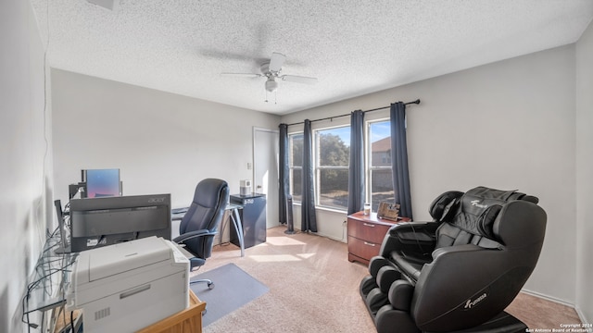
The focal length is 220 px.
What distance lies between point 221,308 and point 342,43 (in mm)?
2654

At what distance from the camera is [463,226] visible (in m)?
1.92

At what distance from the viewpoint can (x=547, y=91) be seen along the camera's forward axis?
2.11 meters

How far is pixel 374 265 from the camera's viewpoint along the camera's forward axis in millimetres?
2111

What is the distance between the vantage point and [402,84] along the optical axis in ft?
9.89

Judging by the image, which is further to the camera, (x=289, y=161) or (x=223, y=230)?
(x=289, y=161)

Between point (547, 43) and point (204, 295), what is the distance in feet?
13.1

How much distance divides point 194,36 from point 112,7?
22.9 inches

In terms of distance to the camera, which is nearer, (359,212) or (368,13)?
(368,13)

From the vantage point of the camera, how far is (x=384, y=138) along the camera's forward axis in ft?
10.9

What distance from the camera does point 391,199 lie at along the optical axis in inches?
127

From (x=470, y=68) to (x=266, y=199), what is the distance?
3.43 meters

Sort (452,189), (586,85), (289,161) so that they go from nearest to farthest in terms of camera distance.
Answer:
(586,85), (452,189), (289,161)

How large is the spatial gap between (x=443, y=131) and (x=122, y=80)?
4.02m

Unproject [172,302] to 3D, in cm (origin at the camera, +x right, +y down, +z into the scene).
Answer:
(-55, 61, 99)

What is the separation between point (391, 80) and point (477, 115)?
40.4 inches

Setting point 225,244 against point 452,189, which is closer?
point 452,189

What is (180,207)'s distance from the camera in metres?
3.37

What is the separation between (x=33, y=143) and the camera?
4.88 ft

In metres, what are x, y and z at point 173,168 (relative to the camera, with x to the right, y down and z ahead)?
(-1.84, 0.03, 3.34)

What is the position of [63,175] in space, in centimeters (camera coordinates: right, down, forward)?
(-262, 10, 251)

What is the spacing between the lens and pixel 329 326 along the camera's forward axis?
1840 millimetres

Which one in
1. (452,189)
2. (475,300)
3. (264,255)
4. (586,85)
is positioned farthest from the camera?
(264,255)
